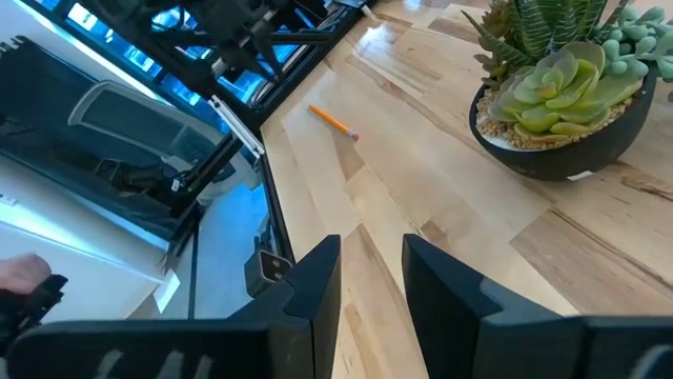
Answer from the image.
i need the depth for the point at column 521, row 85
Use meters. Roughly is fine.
About 0.20 meters
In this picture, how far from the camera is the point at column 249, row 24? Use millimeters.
About 410 millimeters
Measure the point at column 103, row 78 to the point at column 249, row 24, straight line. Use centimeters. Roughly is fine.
About 363 centimeters
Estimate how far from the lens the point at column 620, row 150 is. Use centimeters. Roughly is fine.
About 20 centimeters
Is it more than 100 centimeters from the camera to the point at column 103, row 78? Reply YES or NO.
YES
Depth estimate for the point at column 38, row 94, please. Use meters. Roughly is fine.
About 2.76 meters
